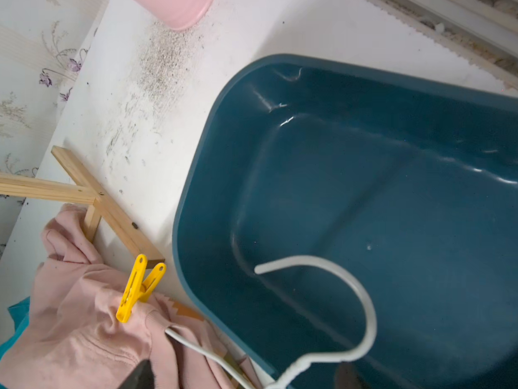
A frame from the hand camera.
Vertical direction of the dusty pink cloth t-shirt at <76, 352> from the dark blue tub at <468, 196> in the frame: down
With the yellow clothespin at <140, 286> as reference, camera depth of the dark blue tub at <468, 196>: closer.
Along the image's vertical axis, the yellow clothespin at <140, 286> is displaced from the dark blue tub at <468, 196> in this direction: down.
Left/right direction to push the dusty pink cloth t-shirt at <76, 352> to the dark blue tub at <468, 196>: right.
